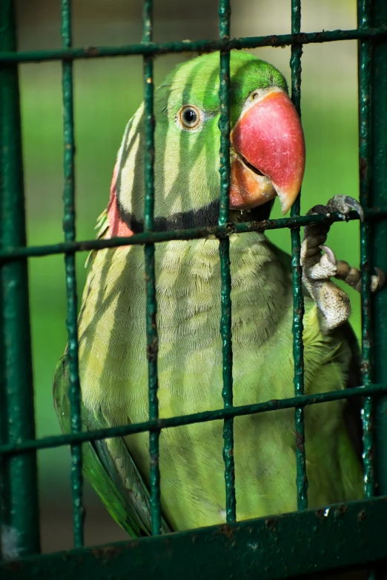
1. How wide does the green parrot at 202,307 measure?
91 millimetres
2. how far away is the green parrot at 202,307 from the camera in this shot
359 millimetres
